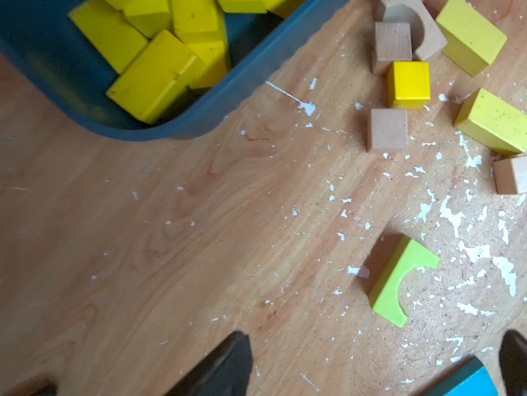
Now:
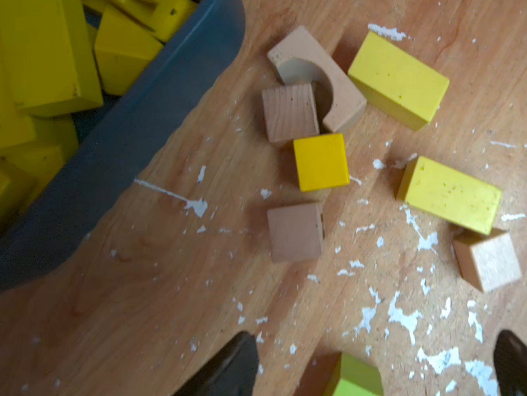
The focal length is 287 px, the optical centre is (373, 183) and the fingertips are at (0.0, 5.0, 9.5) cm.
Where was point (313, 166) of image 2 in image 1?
[406, 82]
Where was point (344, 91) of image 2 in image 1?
[432, 32]
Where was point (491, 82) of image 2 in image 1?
out of view
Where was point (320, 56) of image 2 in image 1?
[418, 5]
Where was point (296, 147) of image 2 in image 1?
[395, 67]
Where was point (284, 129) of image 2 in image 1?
[388, 52]
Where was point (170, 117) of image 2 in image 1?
[306, 33]
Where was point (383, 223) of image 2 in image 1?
[442, 142]
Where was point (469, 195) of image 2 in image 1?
[514, 121]
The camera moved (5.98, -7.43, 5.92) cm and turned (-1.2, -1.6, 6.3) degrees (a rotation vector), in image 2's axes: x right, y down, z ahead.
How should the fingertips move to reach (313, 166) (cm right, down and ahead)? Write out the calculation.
In image 1: (406, 82)
Lens distortion: small, but non-square pixels can throw off triangulation
Depth by eye: about 16.9 cm
Right of the camera = (x - centre x) * depth / focal length = (313 - 373) * 16.9 / 287 = -3.5 cm
Down from the camera = (y - centre y) * depth / focal length = (166 - 183) * 16.9 / 287 = -1.0 cm
Offset = (right, down, depth) - fingertips = (-3.5, -1.0, 16.9) - (0.0, 5.0, 9.5) = (-3.5, -6.0, 7.4) cm
Is that point where the fingertips would close? no
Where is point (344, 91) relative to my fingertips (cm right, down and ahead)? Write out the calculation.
In image 1: (432, 32)
Lens distortion: small
Corrected for the turn = (432, 32) rotated by (1.2, 1.6, -6.3) degrees = (424, 17)
Disparity in x = 424 - 344 = 80 px
Pixels from centre = 424 - 373 = 51 px
Depth = (focal length * move right - pixels from centre * move ahead) / disparity = (287 * 5.98 - 51 * 5.92) / 80 = (1716.26 - 301.92) / 80 = 1414.34 / 80 = 17.7 cm
Right of the camera: about -1.8 cm
Down from the camera: about -5.3 cm
Offset = (right, down, depth) - fingertips = (-1.8, -5.3, 17.7) - (0.0, 5.0, 9.5) = (-1.8, -10.3, 8.2) cm
Is that point where the fingertips would close? no
